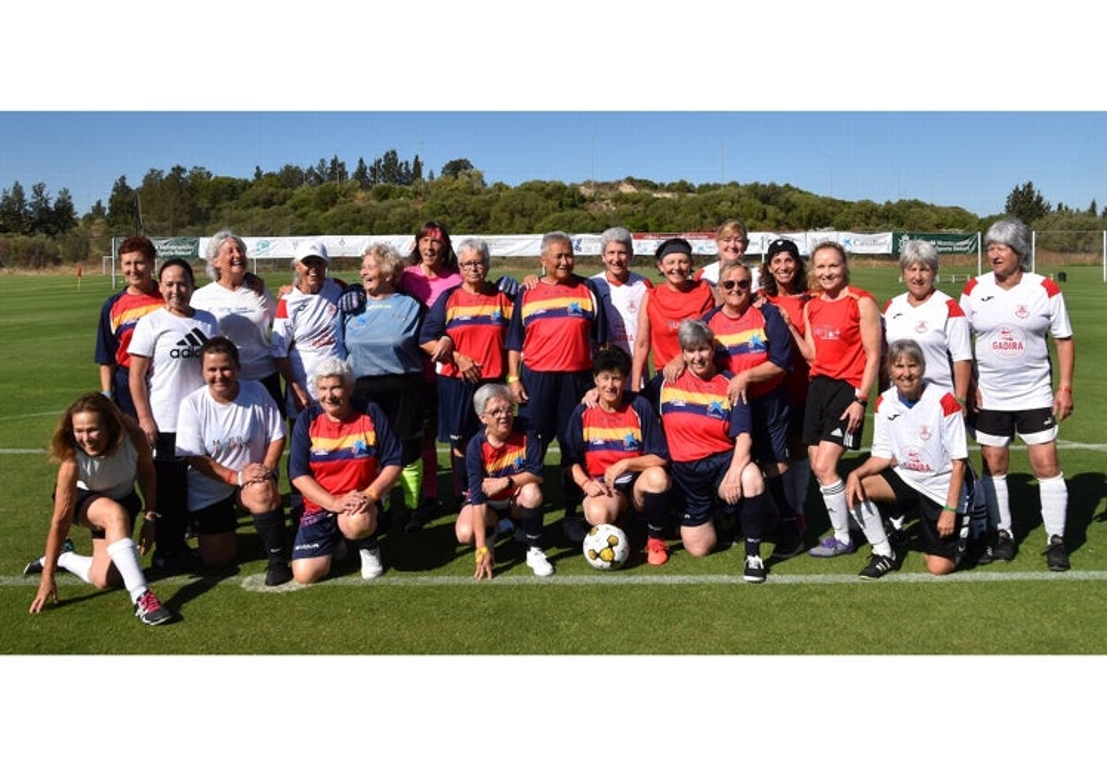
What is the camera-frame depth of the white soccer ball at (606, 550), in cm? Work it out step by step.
Edge pixels: (582, 547), (629, 547)
Real size across the line of sight ≈ 26.2 cm
Size in pixels = 629 - 582 = 47 px
Focal length ≈ 890 px
Distance from the camera = focal length × real size / size in pixels = 890 × 26.2 / 47 = 496.1 cm
